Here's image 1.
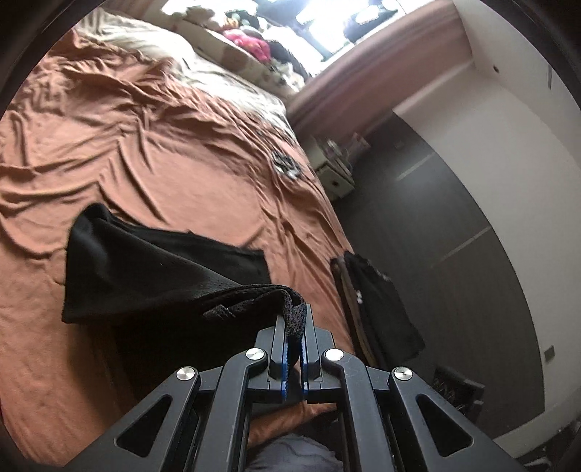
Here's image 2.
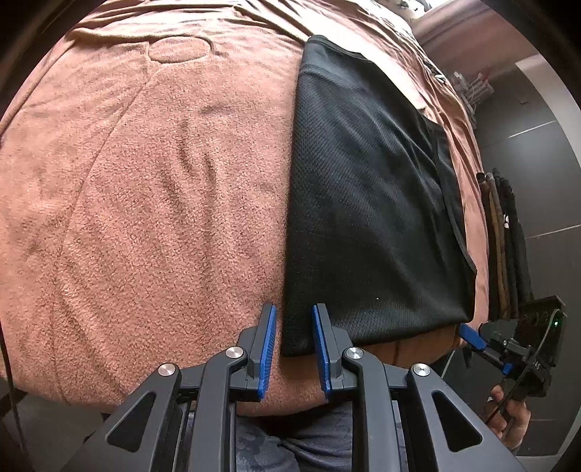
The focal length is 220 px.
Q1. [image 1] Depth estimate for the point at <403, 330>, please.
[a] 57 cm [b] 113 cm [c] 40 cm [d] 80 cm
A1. a

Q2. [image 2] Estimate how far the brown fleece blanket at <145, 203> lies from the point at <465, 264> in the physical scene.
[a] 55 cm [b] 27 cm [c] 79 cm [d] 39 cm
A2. b

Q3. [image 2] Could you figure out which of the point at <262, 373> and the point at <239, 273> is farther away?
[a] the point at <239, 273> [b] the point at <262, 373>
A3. a

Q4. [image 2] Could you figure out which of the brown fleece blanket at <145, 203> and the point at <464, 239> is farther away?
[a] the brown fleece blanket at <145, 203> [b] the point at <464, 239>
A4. b

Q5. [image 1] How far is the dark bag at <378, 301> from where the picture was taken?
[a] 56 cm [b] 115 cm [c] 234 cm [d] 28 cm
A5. a

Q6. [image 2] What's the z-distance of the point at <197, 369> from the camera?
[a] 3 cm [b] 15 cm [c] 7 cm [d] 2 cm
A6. c

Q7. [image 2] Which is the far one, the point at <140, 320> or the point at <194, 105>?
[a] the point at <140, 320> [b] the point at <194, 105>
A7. b

